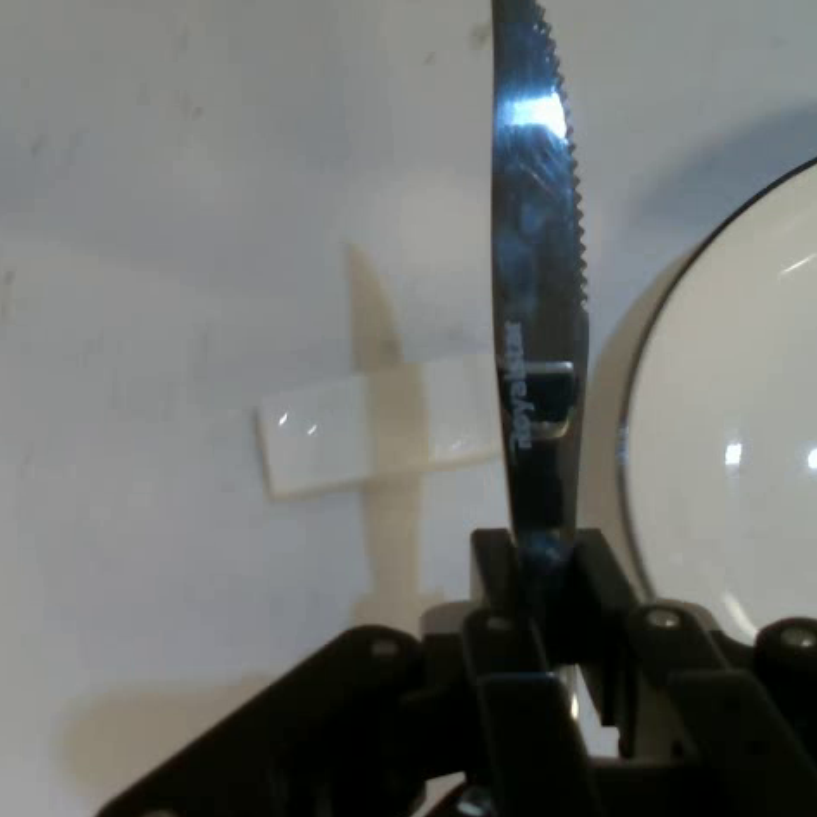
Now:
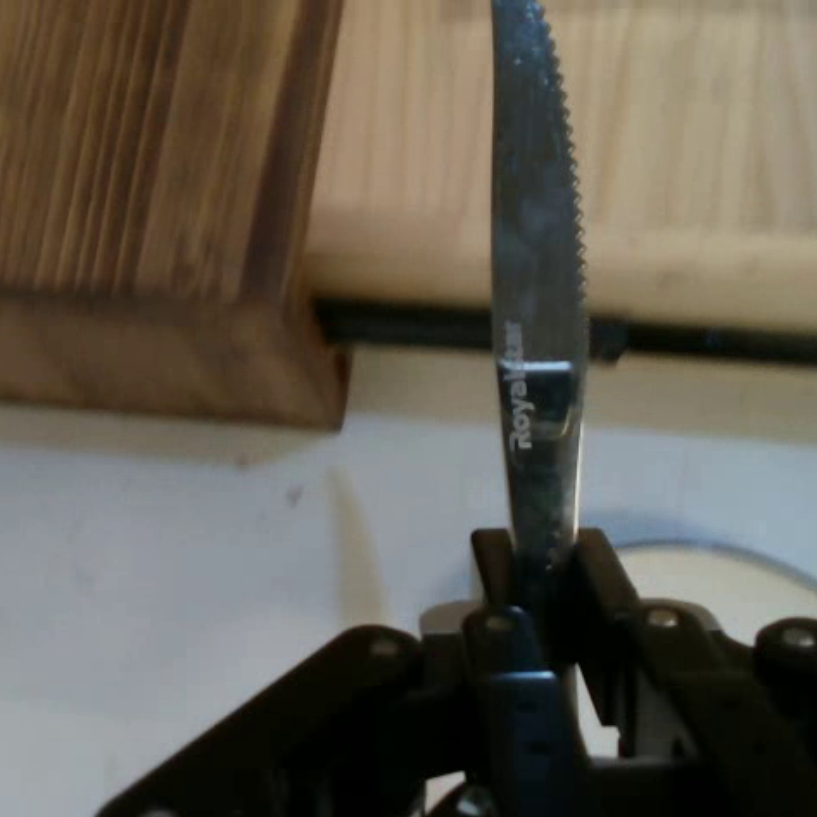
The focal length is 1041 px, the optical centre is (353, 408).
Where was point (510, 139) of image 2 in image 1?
moved
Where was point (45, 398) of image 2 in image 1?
out of view
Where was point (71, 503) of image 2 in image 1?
[181, 22]
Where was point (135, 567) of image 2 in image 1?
[257, 112]
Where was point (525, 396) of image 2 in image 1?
moved
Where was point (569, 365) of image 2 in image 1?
moved
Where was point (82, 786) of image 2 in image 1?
[169, 363]
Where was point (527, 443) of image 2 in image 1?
moved
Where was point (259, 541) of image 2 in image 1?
[423, 99]
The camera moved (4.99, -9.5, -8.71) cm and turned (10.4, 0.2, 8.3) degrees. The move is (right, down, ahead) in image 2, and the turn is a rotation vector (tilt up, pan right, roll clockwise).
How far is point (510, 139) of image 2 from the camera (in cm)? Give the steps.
Match in image 1: it moved, so can't triangulate
Estimated depth ~ 15.3 cm
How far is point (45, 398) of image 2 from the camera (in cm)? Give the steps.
Match in image 1: out of view, so can't triangulate
Estimated depth ~ 45.1 cm
